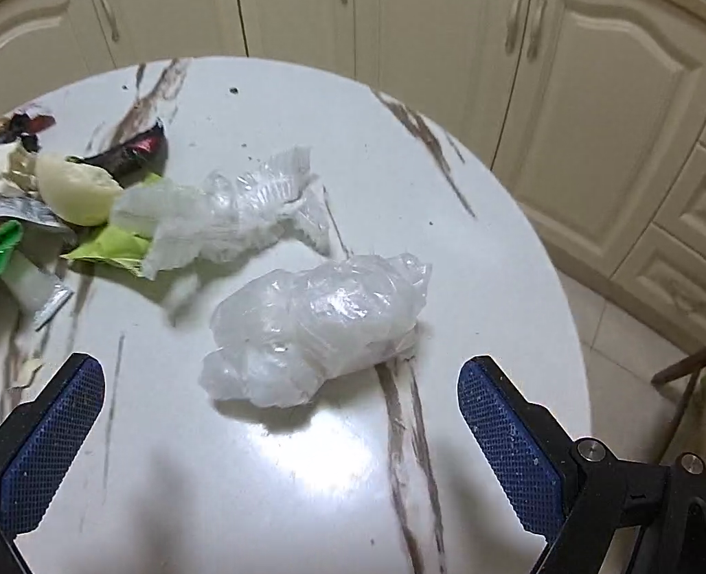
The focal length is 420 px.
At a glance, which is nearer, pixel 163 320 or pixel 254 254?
pixel 163 320

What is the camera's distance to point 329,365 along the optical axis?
0.498ft

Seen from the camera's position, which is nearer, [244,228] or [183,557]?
[183,557]

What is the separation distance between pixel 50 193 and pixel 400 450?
8.71 inches

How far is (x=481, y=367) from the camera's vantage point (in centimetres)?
11.0

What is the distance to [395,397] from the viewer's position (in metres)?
0.172

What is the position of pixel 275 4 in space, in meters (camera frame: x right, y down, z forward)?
(-0.186, -0.766, 0.959)

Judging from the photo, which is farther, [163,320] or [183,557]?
[163,320]

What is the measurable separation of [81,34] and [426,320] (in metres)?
0.998

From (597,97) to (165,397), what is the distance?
0.888 m

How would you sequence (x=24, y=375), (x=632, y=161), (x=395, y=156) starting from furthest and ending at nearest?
(x=632, y=161)
(x=395, y=156)
(x=24, y=375)

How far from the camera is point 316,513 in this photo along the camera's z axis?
0.475 ft

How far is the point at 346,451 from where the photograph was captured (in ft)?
0.522

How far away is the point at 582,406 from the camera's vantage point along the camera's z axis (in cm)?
16.6

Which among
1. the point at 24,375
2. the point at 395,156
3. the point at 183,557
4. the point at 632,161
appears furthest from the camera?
the point at 632,161

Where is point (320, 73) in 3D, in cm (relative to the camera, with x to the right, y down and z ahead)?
(-2.2, -17.0, 30.9)

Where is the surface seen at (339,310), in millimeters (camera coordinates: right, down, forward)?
(-4, 8, 142)

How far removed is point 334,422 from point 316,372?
0.027 metres

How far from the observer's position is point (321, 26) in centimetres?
94.7

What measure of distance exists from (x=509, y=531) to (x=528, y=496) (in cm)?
8.1

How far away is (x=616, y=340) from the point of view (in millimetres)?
999

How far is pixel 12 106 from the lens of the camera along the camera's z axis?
642mm

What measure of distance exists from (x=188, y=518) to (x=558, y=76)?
908 mm
